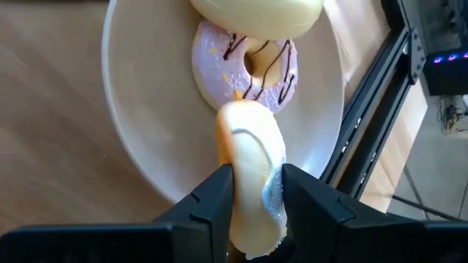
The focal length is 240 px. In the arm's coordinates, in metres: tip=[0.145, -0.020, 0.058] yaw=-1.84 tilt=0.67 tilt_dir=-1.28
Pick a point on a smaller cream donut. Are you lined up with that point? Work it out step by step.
Smaller cream donut: pixel (248, 158)
Spot straight below the gripper: (261, 172)
Offset right in the image ≈ -0.008 m
Offset up in the image ≈ 0.007 m
Image right, in the arm's axes = (cos(yaw), sin(yaw)) = (cos(-1.84), sin(-1.84)) = (-0.266, -0.964)
Image up, in the arm's axes = (-sin(yaw), cos(yaw)) = (0.964, -0.266)
Move = offset right * image right + offset up * image up = -0.008 * (-0.266, -0.964) + 0.007 * (0.964, -0.266) = (0.009, 0.006) m
Goal = tip + move = (0.145, -0.020) + (0.009, 0.006) = (0.154, -0.014) m
Distance to move = sqrt(0.009^2 + 0.006^2) = 0.011 m
Lined up (within 0.02 m)? 0.011 < 0.02, so yes
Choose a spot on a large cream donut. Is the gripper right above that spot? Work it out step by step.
Large cream donut: pixel (255, 11)
Spot straight below the gripper: (261, 172)
Offset right in the image ≈ 0.007 m, after correcting for the viewing angle (in raw pixels, the point is left of the landing spot)
Offset up in the image ≈ 0.081 m
Image right, in the arm's axes = (cos(yaw), sin(yaw)) = (cos(-1.84), sin(-1.84)) = (-0.266, -0.964)
Image up, in the arm's axes = (-sin(yaw), cos(yaw)) = (0.964, -0.266)
Move = offset right * image right + offset up * image up = 0.007 * (-0.266, -0.964) + 0.081 * (0.964, -0.266) = (0.076, -0.028) m
Goal = tip + move = (0.145, -0.020) + (0.076, -0.028) = (0.221, -0.048) m
Distance to move = sqrt(0.076^2 + (-0.028)^2) = 0.081 m
Lined up (within 0.02 m)? 0.081 >= 0.02, so no
